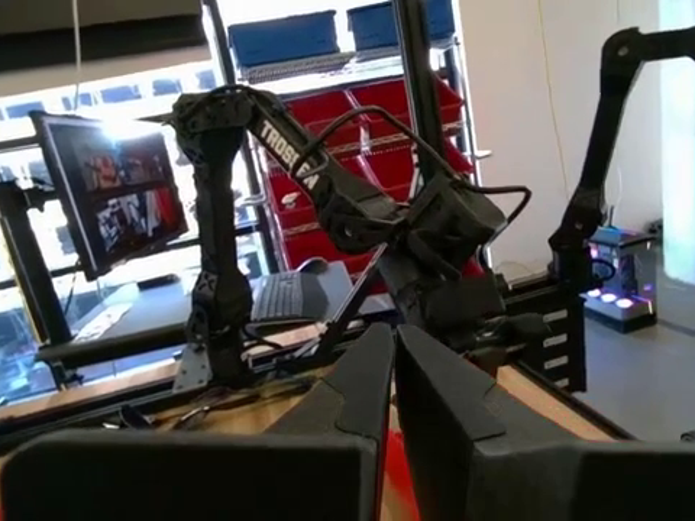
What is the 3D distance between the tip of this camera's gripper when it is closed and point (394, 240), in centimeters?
35.9

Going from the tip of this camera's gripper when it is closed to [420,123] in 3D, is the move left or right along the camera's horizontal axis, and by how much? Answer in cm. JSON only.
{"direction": "right", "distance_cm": 9.8}

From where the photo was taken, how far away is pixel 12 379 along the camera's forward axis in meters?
3.043

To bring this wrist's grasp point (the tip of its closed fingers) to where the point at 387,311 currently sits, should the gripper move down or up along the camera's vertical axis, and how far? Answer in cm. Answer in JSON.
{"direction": "down", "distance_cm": 6.9}

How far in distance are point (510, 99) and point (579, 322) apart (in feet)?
8.602

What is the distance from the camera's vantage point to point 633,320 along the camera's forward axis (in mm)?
2679

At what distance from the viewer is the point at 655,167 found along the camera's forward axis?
130.12 inches

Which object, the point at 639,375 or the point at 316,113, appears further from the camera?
the point at 316,113

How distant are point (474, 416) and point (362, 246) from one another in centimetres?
41.0

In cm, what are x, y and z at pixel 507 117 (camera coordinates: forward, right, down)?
(308.0, 105.5, -93.9)

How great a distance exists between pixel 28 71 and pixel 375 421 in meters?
3.599

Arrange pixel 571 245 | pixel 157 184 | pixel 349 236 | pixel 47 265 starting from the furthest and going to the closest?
pixel 157 184, pixel 47 265, pixel 571 245, pixel 349 236

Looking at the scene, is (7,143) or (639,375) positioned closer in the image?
(639,375)

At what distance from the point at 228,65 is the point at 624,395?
281.9 centimetres

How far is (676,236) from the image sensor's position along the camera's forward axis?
10.055 feet

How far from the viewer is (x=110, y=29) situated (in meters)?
2.918

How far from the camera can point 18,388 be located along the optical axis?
120.55 inches

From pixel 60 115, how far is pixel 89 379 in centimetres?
63.0

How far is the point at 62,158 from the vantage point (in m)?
1.015

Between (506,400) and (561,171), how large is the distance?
139.36 inches

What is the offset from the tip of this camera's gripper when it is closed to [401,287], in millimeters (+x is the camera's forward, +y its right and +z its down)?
(344, 42, 6)

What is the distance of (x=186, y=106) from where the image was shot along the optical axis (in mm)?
564

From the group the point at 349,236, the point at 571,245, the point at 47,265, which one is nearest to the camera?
the point at 349,236

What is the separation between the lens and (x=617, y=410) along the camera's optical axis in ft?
6.565

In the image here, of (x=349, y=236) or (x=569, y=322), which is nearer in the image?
(x=349, y=236)

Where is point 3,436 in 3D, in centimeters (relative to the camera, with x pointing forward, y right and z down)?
(65.8, -48.8, 25.0)

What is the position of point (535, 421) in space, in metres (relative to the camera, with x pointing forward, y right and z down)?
(0.062, 0.025, 0.022)
